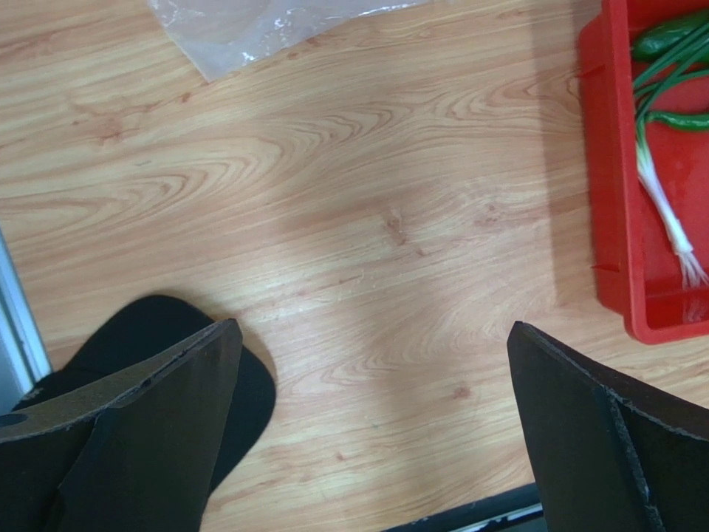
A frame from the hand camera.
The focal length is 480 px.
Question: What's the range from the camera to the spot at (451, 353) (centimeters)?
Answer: 45.4 cm

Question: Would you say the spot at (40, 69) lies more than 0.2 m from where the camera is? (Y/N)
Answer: Y

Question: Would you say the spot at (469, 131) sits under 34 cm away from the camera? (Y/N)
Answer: N

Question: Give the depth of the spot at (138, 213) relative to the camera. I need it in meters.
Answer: 0.419 m

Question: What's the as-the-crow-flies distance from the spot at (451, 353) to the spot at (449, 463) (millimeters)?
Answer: 113 mm

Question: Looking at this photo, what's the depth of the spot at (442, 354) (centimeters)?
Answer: 45.4 cm

